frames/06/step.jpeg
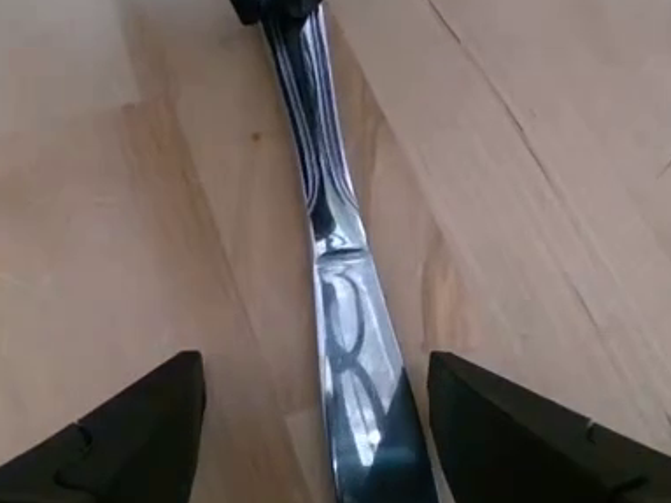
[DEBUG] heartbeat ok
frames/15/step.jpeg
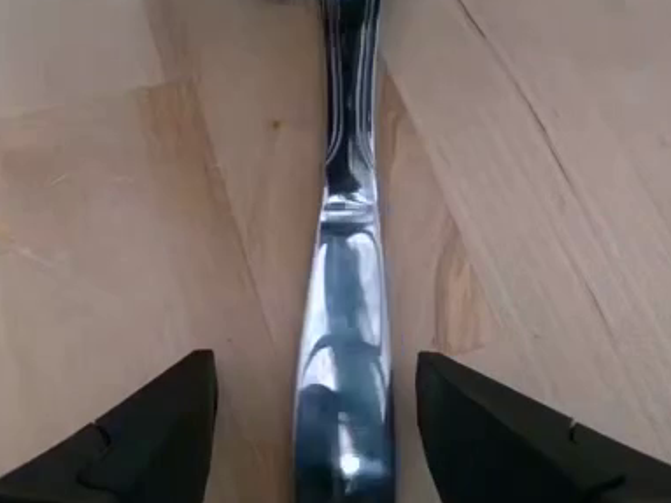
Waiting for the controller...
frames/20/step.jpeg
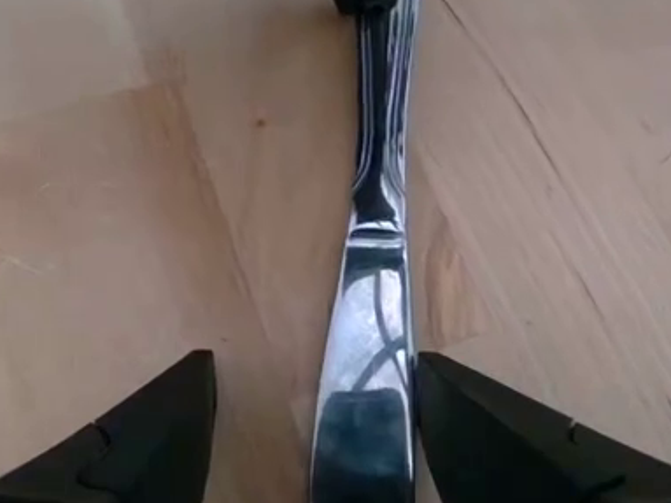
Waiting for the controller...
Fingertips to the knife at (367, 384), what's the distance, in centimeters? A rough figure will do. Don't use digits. Two centimetres.
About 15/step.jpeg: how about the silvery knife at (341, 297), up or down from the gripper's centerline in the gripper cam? Up.
